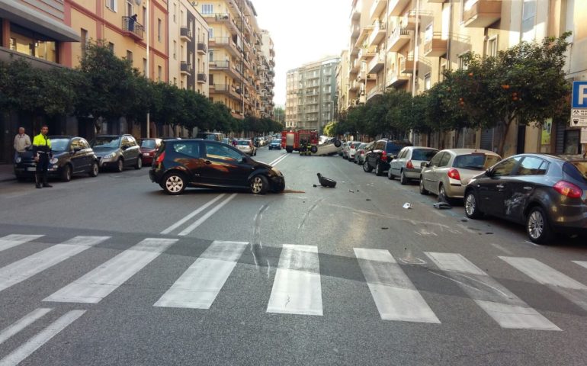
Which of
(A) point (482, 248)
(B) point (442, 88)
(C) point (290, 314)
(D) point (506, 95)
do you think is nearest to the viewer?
(C) point (290, 314)

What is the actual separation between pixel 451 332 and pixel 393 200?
952 centimetres

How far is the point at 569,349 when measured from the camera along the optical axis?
3842 mm

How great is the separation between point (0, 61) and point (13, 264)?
16300mm

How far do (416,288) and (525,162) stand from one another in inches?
197

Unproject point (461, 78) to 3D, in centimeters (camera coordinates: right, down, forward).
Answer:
(546, -341, 1647)

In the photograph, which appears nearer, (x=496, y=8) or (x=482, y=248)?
(x=482, y=248)

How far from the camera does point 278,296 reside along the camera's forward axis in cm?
492

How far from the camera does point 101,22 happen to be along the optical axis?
3128 cm

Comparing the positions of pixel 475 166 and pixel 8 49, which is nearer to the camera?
pixel 475 166

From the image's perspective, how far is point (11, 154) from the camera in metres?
23.0

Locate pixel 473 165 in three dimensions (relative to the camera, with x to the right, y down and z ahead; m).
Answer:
(4.56, -0.46, 12.88)

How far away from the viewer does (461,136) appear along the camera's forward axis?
29.4m

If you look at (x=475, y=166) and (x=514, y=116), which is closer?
(x=475, y=166)

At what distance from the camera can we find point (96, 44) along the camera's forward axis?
26031 millimetres

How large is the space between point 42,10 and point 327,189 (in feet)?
57.4

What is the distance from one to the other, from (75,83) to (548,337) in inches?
884

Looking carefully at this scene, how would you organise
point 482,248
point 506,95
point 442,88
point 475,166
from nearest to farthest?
1. point 482,248
2. point 475,166
3. point 506,95
4. point 442,88

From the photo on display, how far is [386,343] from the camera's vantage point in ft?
12.7

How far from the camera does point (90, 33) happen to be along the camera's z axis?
30.0 m

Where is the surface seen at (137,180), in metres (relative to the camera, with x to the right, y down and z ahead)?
(-5.52, -0.09, 17.94)

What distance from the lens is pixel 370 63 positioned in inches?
2402

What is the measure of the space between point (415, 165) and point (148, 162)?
1456 centimetres
